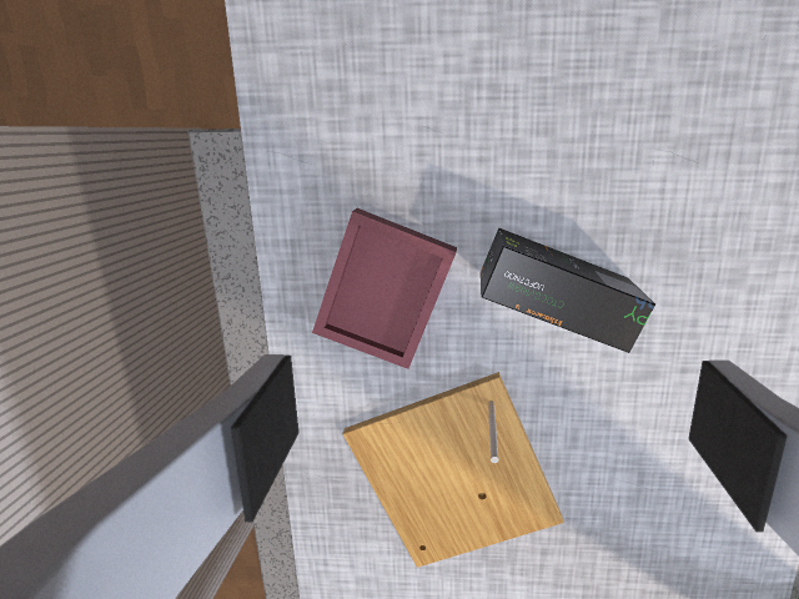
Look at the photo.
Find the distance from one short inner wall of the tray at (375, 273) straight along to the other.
~74 mm

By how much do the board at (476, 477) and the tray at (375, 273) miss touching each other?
~32 mm

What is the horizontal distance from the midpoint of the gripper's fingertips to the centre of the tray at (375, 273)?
~73 mm

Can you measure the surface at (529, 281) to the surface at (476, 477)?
~174 mm

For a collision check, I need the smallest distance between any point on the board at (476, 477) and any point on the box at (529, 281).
~63 mm

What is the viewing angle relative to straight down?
~20 deg

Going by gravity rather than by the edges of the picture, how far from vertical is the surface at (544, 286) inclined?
~90 deg

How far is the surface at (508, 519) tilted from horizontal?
~0 deg

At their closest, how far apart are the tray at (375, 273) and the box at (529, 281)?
~20 mm

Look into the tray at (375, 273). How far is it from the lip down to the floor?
~8 mm

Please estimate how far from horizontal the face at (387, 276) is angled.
~0 deg

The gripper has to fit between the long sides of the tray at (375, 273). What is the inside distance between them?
~56 mm

